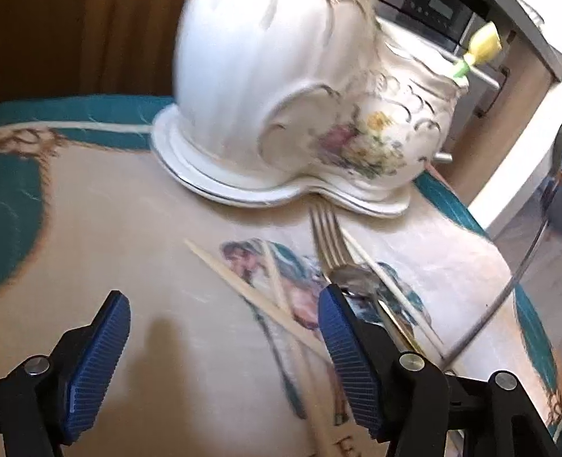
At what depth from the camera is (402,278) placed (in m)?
0.216

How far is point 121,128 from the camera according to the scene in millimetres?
202

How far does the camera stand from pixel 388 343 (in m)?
0.089

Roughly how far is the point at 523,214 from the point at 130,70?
7.565 feet

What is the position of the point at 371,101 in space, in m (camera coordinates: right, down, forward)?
(0.047, -0.062, 0.163)

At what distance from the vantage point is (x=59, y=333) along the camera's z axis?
114 millimetres

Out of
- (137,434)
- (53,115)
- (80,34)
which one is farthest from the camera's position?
(80,34)

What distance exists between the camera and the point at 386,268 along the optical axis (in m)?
0.217

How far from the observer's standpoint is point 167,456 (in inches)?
4.04

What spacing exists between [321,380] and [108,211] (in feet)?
0.433

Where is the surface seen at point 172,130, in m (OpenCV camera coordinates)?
(-0.061, -0.056, 0.185)

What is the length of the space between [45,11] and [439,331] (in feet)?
1.445

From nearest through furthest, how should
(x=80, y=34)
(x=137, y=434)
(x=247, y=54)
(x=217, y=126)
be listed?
1. (x=137, y=434)
2. (x=247, y=54)
3. (x=217, y=126)
4. (x=80, y=34)

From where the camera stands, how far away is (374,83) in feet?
0.522

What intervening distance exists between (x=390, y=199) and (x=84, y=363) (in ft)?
0.686

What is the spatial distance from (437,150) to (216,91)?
13.4 centimetres

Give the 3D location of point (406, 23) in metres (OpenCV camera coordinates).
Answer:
(0.209, -0.311, 0.454)

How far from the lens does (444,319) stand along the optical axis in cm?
20.5

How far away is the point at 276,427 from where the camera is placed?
0.416 ft

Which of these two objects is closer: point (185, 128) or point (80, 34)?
point (185, 128)

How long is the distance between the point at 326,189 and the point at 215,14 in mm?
121

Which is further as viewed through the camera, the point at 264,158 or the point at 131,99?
the point at 131,99
